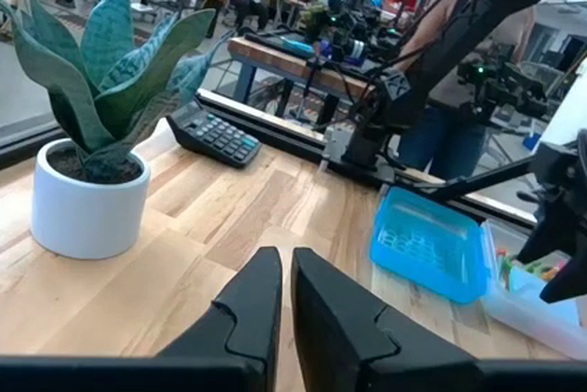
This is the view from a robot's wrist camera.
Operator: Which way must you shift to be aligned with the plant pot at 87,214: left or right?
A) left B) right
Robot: A)
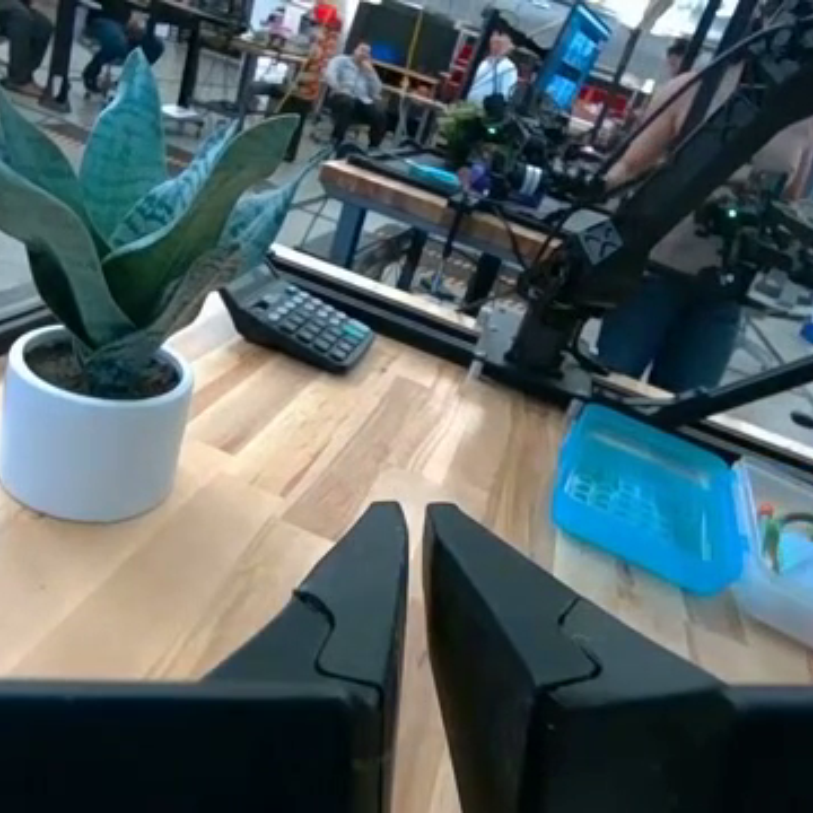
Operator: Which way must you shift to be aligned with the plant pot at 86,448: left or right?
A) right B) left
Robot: B)
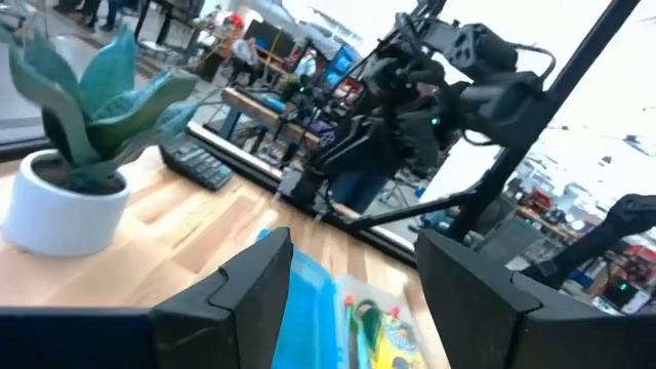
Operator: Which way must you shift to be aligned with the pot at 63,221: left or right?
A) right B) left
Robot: B)
